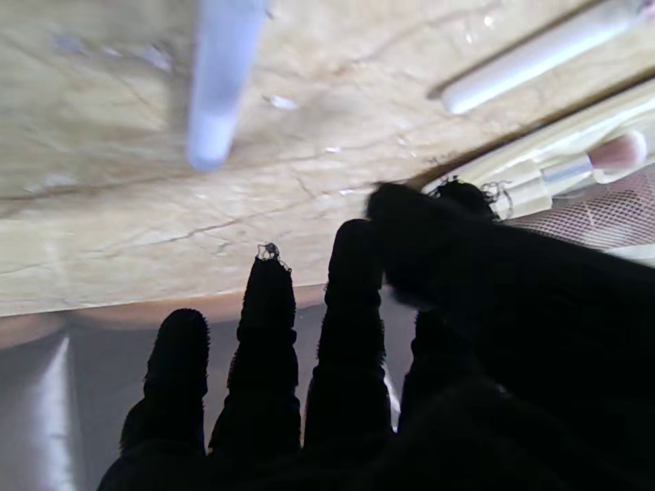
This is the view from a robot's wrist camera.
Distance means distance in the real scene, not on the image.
- distance the spot at (248, 33) to the spot at (226, 341): 40.7 centimetres
- far object the spot at (78, 324) vs the spot at (262, 41): The spot at (78, 324)
- depth to the spot at (248, 33): 9.5 centimetres
- camera-to-spot at (24, 412) distance: 32.0 centimetres
- the spot at (226, 341) z distance from camera: 45.0 centimetres
